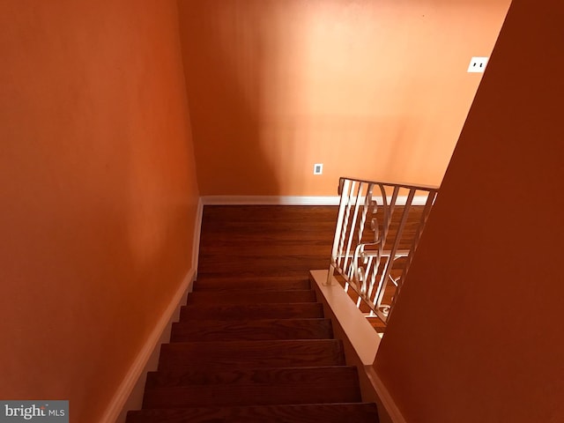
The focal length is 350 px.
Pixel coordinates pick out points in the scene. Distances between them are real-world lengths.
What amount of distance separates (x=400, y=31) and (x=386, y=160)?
118 cm

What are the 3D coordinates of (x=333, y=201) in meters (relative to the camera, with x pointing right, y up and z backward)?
(0.57, 0.11, -3.80)

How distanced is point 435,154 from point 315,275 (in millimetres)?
1897

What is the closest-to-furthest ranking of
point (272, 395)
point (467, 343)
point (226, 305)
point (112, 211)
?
point (467, 343)
point (112, 211)
point (272, 395)
point (226, 305)

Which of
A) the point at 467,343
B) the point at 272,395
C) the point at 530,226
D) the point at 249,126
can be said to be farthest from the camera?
the point at 249,126

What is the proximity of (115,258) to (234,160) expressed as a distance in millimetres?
2320

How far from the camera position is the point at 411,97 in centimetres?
315

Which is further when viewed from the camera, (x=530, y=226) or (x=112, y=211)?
(x=112, y=211)

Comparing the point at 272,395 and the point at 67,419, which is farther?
the point at 272,395

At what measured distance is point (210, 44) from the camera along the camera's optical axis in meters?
2.83

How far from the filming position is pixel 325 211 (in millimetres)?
3738

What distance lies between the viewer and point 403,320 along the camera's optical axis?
3.84 feet

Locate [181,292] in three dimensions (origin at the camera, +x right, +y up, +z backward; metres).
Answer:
(-0.67, -0.54, -2.31)

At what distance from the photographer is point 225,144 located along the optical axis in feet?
11.0

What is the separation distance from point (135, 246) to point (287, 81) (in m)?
2.16

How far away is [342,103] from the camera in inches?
125

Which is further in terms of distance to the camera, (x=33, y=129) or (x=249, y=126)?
(x=249, y=126)

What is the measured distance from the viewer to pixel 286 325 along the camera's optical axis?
201 cm

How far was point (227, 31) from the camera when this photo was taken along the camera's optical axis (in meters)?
2.78

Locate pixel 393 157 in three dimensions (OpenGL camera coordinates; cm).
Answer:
(112, 55, -349)

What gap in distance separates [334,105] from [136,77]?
2067mm

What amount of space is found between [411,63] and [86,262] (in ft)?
9.67

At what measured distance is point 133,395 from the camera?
1339 mm
